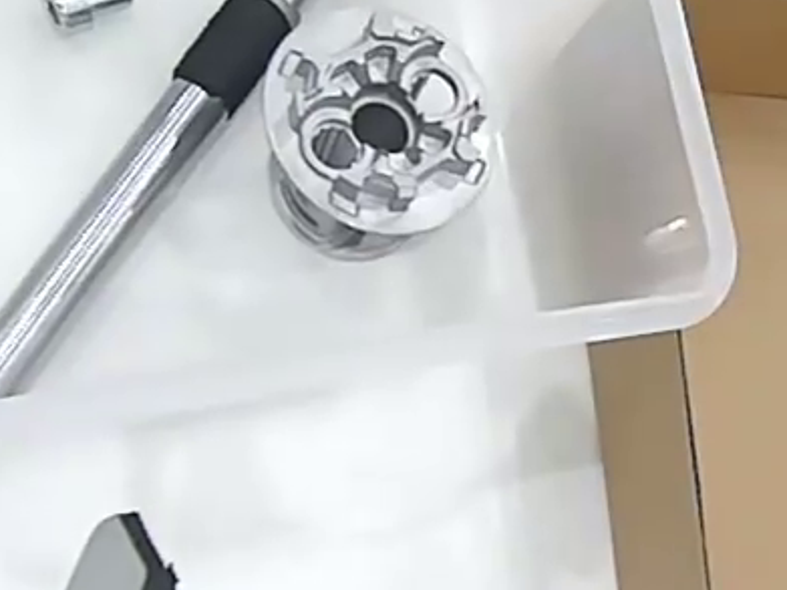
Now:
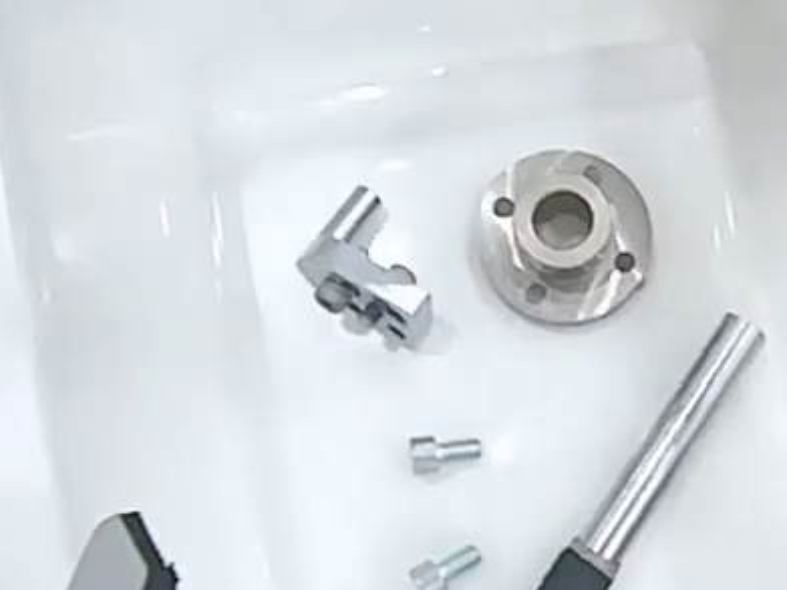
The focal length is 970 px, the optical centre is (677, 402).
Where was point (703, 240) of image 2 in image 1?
out of view
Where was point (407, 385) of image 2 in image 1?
out of view
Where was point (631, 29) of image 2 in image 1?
out of view
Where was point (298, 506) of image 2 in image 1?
out of view
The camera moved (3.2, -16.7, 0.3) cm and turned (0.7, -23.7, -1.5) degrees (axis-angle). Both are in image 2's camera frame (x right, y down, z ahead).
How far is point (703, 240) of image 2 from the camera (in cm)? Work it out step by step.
In image 1: out of view, so can't triangulate
Depth by eye ≈ 32.4 cm
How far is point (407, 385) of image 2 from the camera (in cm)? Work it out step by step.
In image 1: out of view, so can't triangulate
Depth by eye ≈ 31.2 cm
